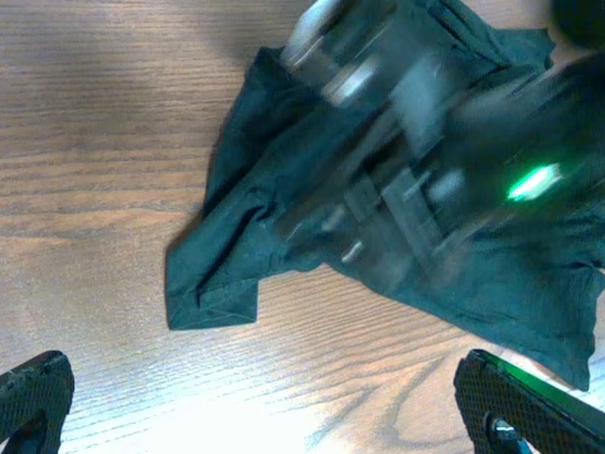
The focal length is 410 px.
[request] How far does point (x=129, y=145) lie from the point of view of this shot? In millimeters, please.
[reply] ~311 mm.
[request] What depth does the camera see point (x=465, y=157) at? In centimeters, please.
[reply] ~18 cm.
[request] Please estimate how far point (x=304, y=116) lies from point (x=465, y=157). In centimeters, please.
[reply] ~22 cm.
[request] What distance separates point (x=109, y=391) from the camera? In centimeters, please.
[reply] ~28 cm.
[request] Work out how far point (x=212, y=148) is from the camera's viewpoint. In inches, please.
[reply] ~13 in.
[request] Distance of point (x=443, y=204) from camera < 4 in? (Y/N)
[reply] N.
